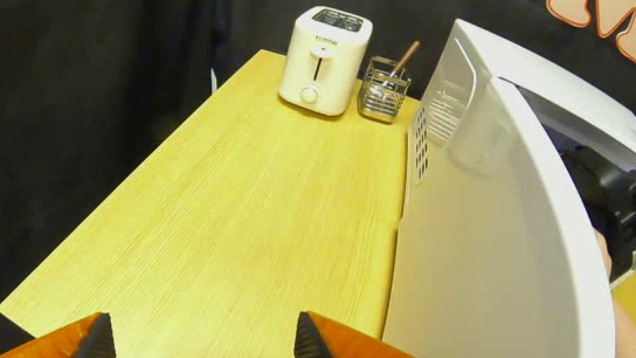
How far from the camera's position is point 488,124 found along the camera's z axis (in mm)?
311

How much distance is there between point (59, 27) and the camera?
0.352 m

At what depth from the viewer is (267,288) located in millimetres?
361

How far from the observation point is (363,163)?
57.1 centimetres

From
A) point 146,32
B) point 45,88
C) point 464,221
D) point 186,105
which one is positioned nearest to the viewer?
point 464,221

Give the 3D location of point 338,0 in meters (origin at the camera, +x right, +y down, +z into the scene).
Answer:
(0.068, -0.424, 0.720)

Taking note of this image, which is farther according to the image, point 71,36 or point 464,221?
point 71,36

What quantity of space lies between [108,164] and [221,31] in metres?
0.456

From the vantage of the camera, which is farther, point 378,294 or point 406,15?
point 406,15

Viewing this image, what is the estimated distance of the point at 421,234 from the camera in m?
0.388

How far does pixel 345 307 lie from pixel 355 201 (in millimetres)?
173

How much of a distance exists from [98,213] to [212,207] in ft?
0.429

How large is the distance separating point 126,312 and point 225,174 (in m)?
0.235

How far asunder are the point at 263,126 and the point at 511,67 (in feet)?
1.226

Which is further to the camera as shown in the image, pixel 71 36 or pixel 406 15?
pixel 406 15

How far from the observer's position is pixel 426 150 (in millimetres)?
501

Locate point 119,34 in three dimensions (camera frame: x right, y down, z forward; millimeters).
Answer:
(-287, -252, 466)

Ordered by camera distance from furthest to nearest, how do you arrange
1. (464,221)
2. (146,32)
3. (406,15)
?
1. (406,15)
2. (146,32)
3. (464,221)

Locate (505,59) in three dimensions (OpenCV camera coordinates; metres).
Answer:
(0.240, -0.153, 0.394)

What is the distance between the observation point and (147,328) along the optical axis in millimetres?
284

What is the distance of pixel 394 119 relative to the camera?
2.336 feet

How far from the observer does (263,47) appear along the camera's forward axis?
2.656 ft

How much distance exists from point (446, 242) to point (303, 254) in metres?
0.162
